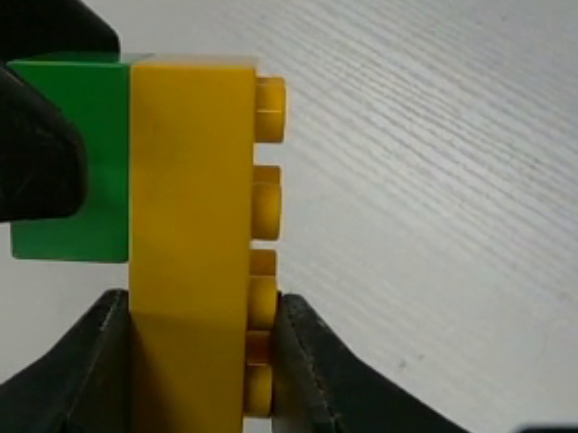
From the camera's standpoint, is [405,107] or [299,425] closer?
[299,425]

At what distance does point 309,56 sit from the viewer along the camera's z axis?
0.34 m

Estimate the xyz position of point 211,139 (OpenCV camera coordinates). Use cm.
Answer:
(-1.2, -1.2, 12.1)

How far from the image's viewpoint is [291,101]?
1.092ft

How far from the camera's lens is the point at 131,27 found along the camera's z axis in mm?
360

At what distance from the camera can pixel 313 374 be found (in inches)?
3.99

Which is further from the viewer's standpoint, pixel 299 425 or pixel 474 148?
pixel 474 148

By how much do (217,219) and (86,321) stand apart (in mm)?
26

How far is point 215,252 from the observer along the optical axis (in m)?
0.12

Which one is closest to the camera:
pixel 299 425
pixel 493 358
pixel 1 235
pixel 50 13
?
pixel 299 425

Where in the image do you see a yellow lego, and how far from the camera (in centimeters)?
(193, 221), 12.4 centimeters

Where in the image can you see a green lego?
(103,221)

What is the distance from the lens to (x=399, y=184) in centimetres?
31.4

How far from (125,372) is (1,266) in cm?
24.7

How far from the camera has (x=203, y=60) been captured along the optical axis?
0.13 m

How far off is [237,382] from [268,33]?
23.7 centimetres

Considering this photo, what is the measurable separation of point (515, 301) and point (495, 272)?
0.01 metres

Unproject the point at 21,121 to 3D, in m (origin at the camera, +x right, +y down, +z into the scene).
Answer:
(-0.035, -0.012, 0.101)

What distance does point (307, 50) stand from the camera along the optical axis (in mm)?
336
